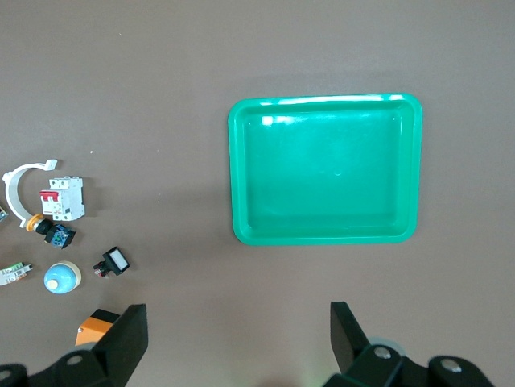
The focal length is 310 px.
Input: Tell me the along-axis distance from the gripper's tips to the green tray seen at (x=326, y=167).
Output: Looks like 41.9 centimetres.
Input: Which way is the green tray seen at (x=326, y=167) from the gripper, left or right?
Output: Right, no doubt.
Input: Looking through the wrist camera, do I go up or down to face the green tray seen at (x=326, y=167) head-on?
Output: Up, in the image.
